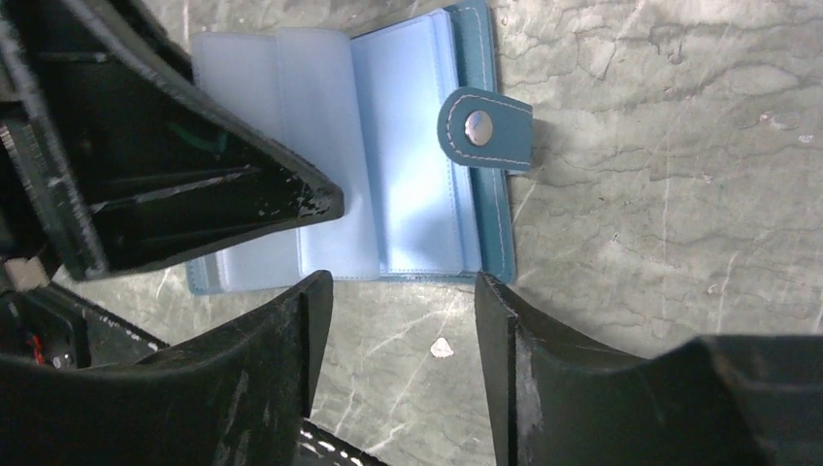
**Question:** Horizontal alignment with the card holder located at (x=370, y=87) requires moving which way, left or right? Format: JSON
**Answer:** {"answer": "left"}

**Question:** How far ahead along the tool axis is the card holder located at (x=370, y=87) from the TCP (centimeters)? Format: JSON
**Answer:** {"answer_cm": 6.8}

